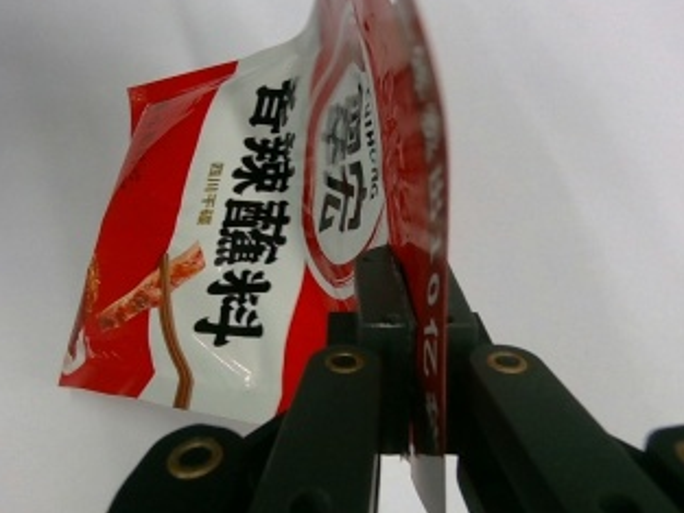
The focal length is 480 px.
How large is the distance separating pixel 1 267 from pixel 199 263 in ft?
0.309

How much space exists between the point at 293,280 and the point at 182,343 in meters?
0.055

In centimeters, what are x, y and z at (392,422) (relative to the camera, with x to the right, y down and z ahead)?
(0.9, 2.9, 8.3)

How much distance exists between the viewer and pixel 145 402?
20.8 cm

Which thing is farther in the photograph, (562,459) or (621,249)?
(621,249)

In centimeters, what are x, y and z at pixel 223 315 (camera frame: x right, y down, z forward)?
(-5.2, 2.6, 21.1)

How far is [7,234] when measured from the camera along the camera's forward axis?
228 mm

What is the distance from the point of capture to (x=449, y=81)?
26.5 centimetres

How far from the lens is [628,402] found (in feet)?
0.709

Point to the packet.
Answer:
(221, 212)

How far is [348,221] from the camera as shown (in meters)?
0.156

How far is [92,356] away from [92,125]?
119 millimetres

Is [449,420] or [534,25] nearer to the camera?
[449,420]

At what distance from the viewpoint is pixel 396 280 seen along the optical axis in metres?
0.097

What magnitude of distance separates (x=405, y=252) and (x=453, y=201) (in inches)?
6.23

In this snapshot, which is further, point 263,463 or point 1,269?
point 1,269

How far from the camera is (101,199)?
235 millimetres

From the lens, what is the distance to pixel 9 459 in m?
0.199
